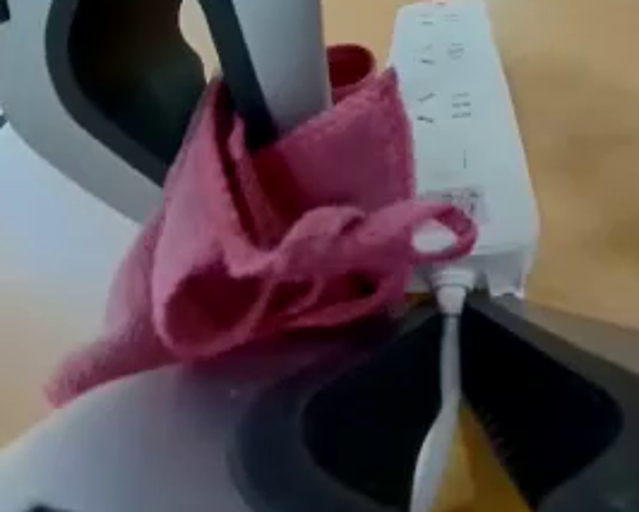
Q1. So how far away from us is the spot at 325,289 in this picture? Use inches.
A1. about 3.1 inches

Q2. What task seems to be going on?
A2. Picking up or moving a cloth

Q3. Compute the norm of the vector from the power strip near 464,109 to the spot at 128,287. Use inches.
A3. about 4.7 inches

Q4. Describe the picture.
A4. A grey and black gripper is at a crumpled pink cloth beside a white power strip on a light tan surface.

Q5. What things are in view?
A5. A pink cloth, a white power strip with its cord, and parts of a gripper.

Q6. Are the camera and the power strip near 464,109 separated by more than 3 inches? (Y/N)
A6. Y

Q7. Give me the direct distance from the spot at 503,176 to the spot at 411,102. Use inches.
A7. about 1.9 inches

